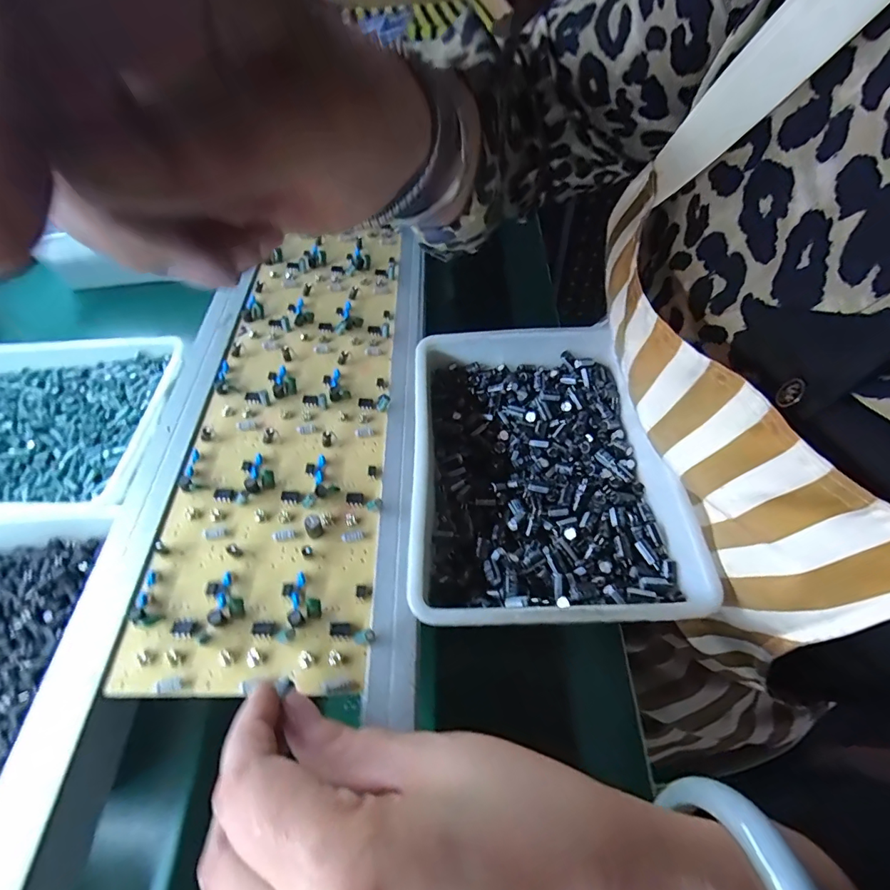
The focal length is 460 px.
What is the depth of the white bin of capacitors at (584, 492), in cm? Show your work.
Edge pixels: (408, 575), (720, 577)
Actual size: about 19.6 cm
Size in the image = sqrt((720 - 408)^2 + (577 - 575)^2) = 312 px
Depth = focal length * actual size / size in the image = 460 * 19.6 / 312 = 28.9 cm
